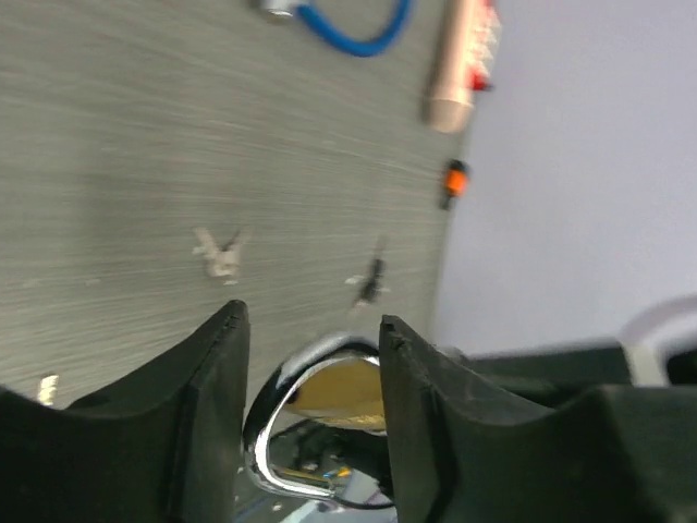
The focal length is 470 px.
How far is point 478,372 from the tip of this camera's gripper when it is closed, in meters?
0.104

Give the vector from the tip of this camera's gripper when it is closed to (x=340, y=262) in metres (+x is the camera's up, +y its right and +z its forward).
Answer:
(0.018, 0.001, 0.358)

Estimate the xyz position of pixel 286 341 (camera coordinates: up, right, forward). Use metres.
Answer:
(-0.077, -0.060, 0.453)

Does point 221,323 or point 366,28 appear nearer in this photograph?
point 221,323

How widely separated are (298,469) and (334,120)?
1.209ft

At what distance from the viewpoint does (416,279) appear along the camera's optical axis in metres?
0.703

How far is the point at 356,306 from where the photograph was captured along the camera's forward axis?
1.838 feet

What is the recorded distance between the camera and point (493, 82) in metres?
0.770

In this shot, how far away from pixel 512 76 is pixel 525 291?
13.44 inches

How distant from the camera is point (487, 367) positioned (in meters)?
0.221

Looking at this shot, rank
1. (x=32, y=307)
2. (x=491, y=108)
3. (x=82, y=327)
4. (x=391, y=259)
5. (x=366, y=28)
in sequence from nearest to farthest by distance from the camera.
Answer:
(x=32, y=307) < (x=82, y=327) < (x=366, y=28) < (x=391, y=259) < (x=491, y=108)

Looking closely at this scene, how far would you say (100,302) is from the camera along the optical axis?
0.278 m

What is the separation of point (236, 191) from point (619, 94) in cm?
60.3

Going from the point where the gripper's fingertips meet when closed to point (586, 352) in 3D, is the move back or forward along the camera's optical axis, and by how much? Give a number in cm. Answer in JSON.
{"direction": "forward", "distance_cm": 8.6}

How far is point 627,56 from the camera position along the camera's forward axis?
676 mm

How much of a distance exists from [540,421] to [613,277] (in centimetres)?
75.0

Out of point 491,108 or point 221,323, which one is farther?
point 491,108

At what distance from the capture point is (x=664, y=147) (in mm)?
660

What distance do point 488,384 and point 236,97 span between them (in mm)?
306

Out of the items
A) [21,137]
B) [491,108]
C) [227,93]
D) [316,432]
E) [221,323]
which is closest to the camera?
[221,323]

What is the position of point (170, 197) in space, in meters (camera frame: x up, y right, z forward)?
(0.042, -0.118, 0.306)

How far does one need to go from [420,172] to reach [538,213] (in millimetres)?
233

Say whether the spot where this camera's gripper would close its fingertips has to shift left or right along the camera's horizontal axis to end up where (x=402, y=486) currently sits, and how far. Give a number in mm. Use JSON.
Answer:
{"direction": "right", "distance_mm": 22}

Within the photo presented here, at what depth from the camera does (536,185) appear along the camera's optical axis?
2.446 ft

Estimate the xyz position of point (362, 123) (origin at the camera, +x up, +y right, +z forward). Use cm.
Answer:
(14.2, 1.3, 48.6)

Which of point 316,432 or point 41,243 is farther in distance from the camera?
point 316,432

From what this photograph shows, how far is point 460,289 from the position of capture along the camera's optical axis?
0.815m
